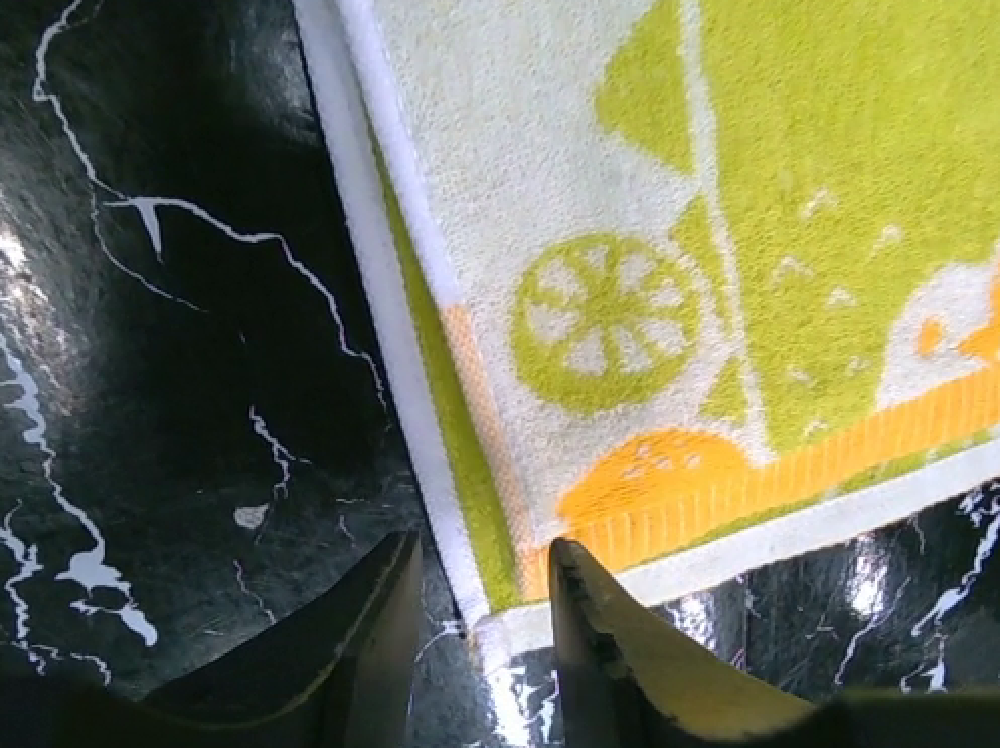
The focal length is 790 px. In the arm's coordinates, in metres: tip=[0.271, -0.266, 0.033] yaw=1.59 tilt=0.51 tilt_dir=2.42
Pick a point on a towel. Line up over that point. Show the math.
Towel: pixel (743, 260)
Going straight down, the gripper lands at: (452, 510)
Error right in the image ~ 0.058 m
Error up in the image ~ 0.050 m
Image right, in the arm's axes = (cos(yaw), sin(yaw)) = (cos(1.59), sin(1.59)) = (-0.019, 1.000)
Image up, in the arm's axes = (-sin(yaw), cos(yaw)) = (-1.000, -0.019)
Move = error right * image right + error up * image up = 0.058 * (-0.019, 1.000) + 0.050 * (-1.000, -0.019) = (-0.051, 0.057) m
New position = tip + move = (0.271, -0.266) + (-0.051, 0.057) = (0.220, -0.209) m
Length of the move = sqrt((-0.051)**2 + 0.057**2) = 0.076 m
Lined up to begin with (within 0.02 m)? 0.076 >= 0.02, so no
